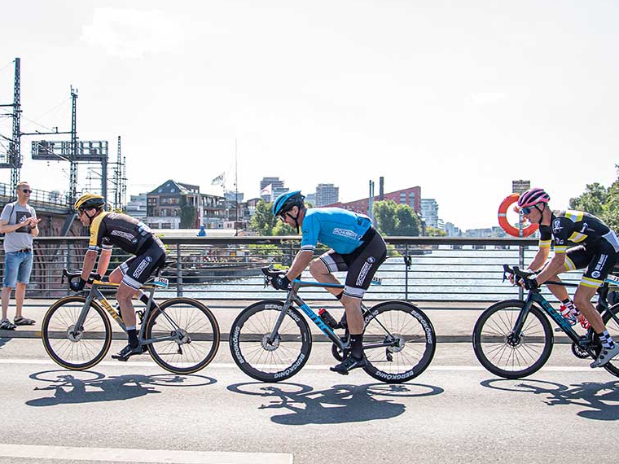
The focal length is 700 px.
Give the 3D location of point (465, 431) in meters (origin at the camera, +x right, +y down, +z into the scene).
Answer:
(1.13, 1.45, 5.21)

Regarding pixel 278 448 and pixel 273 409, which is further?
pixel 273 409

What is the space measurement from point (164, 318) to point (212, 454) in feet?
8.63

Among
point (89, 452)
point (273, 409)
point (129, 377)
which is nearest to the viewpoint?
point (89, 452)

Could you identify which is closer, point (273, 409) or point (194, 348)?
point (273, 409)

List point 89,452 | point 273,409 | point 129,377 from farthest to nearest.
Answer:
1. point 129,377
2. point 273,409
3. point 89,452

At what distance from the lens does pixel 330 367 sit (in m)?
7.18

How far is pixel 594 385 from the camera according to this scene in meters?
6.67

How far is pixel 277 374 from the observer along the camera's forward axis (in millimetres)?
6757

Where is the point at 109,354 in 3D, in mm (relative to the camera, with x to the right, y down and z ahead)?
(-2317, 1419, 8138)

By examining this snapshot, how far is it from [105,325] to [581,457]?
460 cm

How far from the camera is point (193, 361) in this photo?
712cm

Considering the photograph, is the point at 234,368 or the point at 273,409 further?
the point at 234,368

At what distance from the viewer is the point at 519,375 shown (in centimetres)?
697

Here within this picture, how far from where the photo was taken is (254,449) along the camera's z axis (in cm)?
474

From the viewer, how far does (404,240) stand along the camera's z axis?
1224 centimetres

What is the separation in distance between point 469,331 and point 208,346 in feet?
12.4

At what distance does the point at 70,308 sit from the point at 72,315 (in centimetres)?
8

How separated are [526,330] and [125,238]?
13.4ft

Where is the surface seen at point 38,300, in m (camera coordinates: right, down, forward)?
(-5.32, 1.35, 13.73)

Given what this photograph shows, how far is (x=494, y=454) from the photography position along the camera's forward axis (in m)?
4.70

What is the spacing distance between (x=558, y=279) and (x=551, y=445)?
2.61 meters

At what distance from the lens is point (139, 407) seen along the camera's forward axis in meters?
5.82
